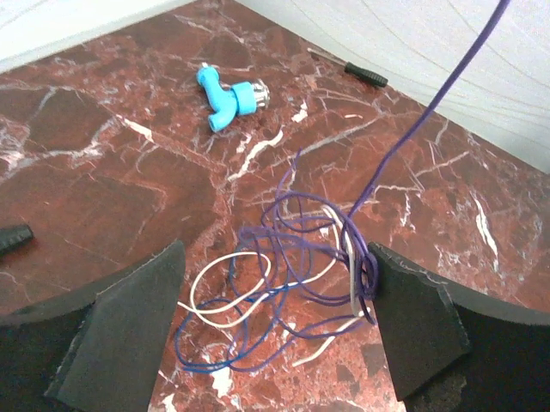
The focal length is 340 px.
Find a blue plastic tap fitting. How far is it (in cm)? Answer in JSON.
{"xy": [245, 96], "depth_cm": 39.8}
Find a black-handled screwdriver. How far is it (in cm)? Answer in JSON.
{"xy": [367, 76], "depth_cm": 54.7}
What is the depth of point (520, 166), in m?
0.53
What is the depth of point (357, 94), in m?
0.53
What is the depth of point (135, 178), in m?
0.33
